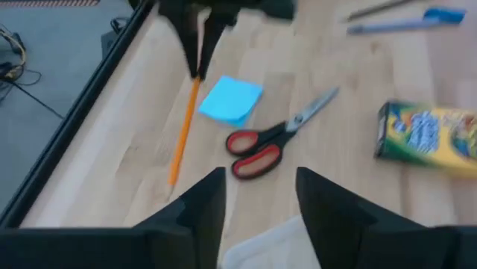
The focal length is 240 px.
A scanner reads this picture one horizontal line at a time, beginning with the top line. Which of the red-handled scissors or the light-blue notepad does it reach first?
The light-blue notepad.
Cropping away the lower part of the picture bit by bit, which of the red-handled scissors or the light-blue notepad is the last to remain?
The light-blue notepad.
